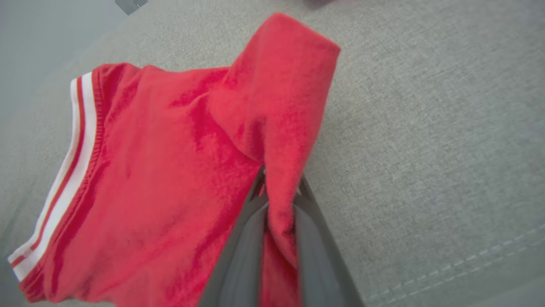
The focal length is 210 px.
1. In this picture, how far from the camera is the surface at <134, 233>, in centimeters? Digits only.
12.0
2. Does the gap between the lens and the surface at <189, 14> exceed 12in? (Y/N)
N
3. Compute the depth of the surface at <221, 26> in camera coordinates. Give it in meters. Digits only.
0.194
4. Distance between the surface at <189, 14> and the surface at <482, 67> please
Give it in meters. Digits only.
0.255
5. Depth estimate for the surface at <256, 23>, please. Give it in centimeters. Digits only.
18.0
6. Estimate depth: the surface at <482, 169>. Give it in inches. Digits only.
3.9
